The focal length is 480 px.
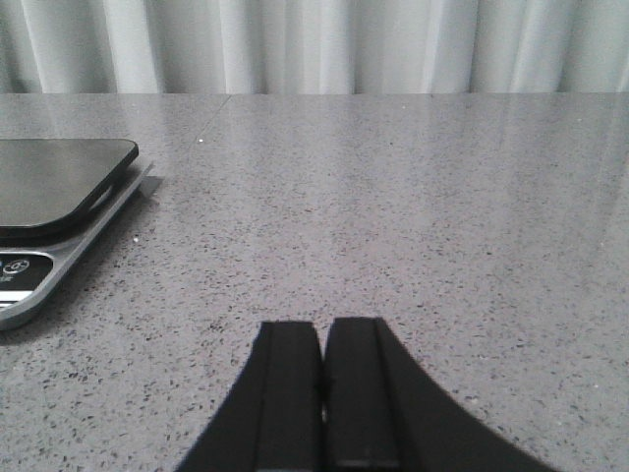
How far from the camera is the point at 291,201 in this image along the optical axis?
36.9 centimetres

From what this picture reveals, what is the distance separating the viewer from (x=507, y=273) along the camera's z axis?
0.281 meters

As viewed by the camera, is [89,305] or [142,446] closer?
[142,446]

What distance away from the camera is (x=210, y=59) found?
67.7 centimetres

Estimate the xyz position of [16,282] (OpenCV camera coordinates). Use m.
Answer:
(-0.145, 0.028, 0.240)

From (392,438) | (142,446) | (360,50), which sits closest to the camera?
(392,438)

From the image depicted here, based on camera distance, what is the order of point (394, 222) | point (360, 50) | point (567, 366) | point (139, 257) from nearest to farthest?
point (567, 366) → point (139, 257) → point (394, 222) → point (360, 50)

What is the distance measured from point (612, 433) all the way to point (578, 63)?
2.030 feet

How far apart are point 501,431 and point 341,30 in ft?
1.822

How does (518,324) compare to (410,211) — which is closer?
(518,324)

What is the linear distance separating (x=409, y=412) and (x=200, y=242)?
0.260 m

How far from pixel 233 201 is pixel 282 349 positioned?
0.284 meters

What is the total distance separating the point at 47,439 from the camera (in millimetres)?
186

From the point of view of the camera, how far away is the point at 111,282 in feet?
0.907

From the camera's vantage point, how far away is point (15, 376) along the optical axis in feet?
0.706

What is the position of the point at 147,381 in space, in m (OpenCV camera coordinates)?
(-0.071, 0.068, 0.211)

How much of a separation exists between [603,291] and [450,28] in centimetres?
47.5

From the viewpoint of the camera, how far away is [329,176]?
16.20 inches

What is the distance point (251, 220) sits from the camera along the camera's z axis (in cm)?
34.2

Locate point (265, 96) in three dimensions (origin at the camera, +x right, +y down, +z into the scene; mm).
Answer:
(-62, -174, 661)

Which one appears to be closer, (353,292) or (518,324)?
(518,324)

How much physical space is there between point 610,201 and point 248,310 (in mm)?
286

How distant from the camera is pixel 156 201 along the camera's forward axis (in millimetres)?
371
